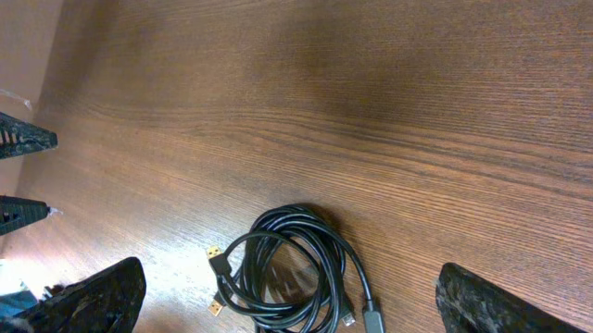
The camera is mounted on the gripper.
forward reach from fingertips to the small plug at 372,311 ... 9.4 cm
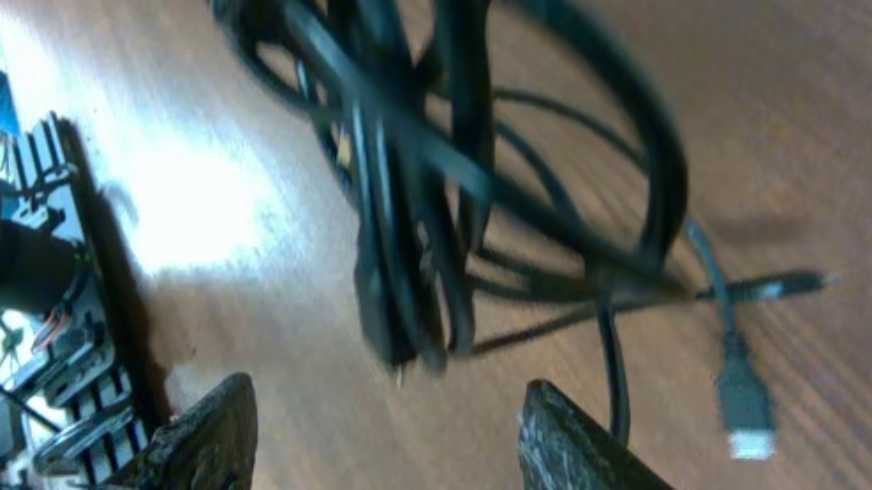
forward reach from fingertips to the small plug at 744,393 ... 14.4 cm
